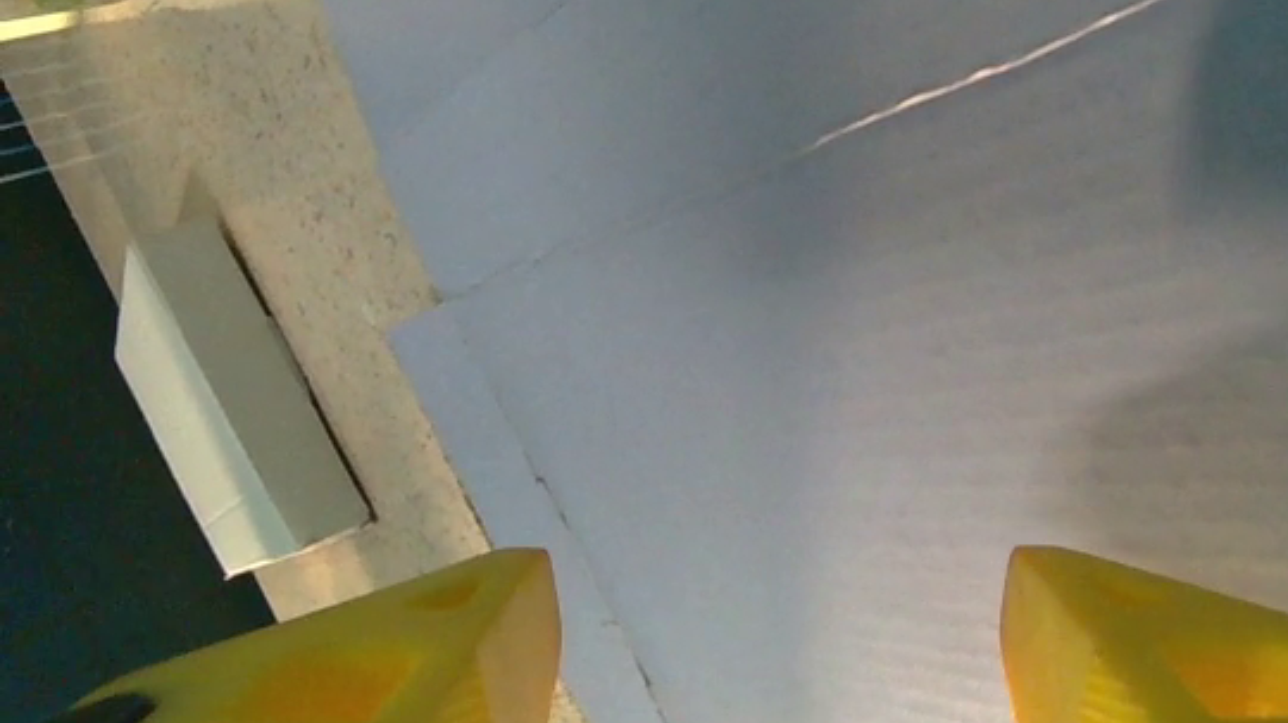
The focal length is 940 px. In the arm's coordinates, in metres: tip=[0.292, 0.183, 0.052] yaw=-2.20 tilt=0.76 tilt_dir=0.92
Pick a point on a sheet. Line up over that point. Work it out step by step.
Sheet: pixel (953, 196)
Going straight down, the gripper lands at: (1006, 411)
Error right in the picture ≈ -0.010 m
Error up in the picture ≈ 0.027 m
Picture right, in the arm's axes = (cos(yaw), sin(yaw)) = (cos(-2.20), sin(-2.20)) = (-0.589, -0.808)
Picture up, in the arm's axes = (-sin(yaw), cos(yaw)) = (0.808, -0.589)
Move = error right * picture right + error up * picture up = -0.010 * (-0.589, -0.808) + 0.027 * (0.808, -0.589) = (0.028, -0.008) m
New position = tip + move = (0.292, 0.183) + (0.028, -0.008) = (0.320, 0.175) m
Distance to move = sqrt(0.028^2 + (-0.008)^2) = 0.029 m
Lined up before the move (within 0.02 m)? 0.029 >= 0.02, so no
